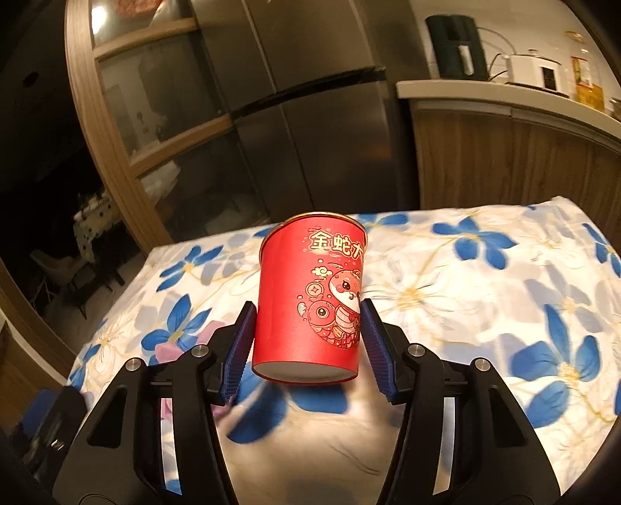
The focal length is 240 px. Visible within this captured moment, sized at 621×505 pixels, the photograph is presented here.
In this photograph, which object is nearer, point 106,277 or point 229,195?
point 229,195

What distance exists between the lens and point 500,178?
0.492 m

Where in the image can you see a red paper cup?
[311, 299]

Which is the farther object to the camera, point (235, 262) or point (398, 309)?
point (235, 262)

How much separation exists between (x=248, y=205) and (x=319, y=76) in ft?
2.604

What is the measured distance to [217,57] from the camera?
0.685 meters

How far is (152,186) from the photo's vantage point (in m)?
0.800

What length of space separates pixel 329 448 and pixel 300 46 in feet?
2.600

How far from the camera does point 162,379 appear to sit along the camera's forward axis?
0.200 feet

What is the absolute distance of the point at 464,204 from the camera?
63.0cm

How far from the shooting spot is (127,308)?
247mm

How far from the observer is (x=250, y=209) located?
1220 mm

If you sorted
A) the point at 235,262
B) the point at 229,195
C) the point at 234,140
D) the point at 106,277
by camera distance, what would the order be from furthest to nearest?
1. the point at 106,277
2. the point at 229,195
3. the point at 234,140
4. the point at 235,262

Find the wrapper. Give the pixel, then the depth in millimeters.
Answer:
[163, 354], 147 millimeters

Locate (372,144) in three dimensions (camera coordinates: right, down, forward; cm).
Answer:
(17.9, -28.3, 59.3)

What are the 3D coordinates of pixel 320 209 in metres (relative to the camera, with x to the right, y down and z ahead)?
(0.050, -0.145, 0.895)

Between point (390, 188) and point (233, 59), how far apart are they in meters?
0.751

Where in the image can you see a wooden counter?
(505, 155)

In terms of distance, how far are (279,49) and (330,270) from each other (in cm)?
75.6

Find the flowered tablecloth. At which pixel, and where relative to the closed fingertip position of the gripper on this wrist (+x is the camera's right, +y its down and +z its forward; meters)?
(485, 291), offset (0.137, -0.002, 0.014)

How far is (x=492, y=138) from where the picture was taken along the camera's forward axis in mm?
445
